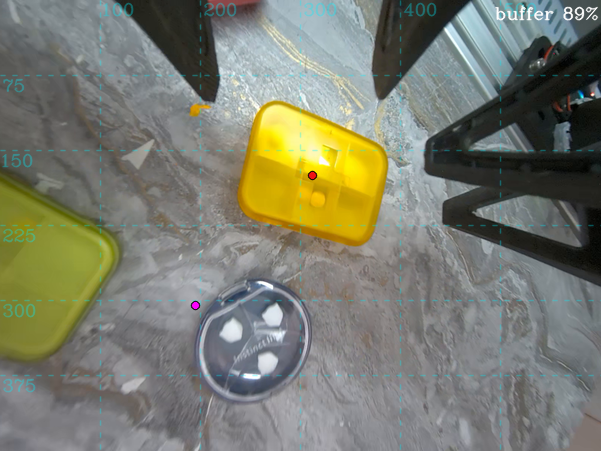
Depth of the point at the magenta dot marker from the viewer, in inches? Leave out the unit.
6.4

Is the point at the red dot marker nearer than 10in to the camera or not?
yes

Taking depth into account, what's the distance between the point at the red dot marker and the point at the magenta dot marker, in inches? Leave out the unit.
4.3

